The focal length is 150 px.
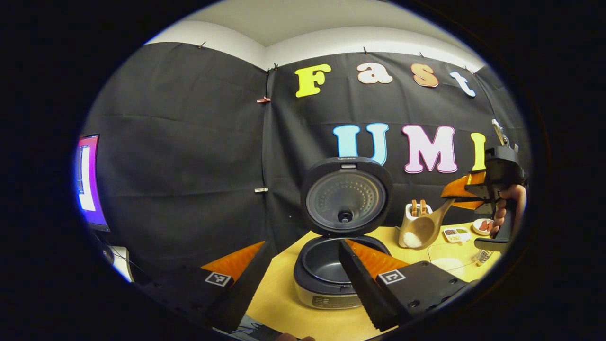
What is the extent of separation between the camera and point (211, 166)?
28.24 inches

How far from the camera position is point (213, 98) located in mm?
689

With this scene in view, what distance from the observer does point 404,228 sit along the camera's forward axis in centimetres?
48.7

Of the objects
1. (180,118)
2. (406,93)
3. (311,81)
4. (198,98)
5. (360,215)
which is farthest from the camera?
(311,81)

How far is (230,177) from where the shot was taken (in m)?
0.826

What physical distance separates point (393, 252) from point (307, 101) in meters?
1.143

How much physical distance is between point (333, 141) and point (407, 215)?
2.138ft

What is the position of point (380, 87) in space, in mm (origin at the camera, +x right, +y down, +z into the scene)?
(513, -628, 746)

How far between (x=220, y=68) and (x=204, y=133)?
55.3cm

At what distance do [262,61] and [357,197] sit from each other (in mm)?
1622

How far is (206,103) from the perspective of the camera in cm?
65.2

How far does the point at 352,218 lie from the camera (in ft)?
1.300

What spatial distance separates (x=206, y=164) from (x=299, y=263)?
2.310 ft

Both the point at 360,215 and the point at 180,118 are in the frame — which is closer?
the point at 360,215

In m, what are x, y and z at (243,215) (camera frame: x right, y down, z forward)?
(-0.381, 0.316, 0.880)

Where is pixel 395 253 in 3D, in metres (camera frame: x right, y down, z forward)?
(0.389, 0.387, 0.456)

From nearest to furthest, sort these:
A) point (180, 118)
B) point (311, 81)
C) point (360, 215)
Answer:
point (360, 215), point (180, 118), point (311, 81)

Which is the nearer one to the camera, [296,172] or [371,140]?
[371,140]

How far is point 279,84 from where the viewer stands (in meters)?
1.070

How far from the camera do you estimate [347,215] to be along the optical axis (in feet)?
1.295

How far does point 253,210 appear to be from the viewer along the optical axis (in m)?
0.957

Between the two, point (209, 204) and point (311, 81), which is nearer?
point (209, 204)

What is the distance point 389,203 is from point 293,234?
897mm
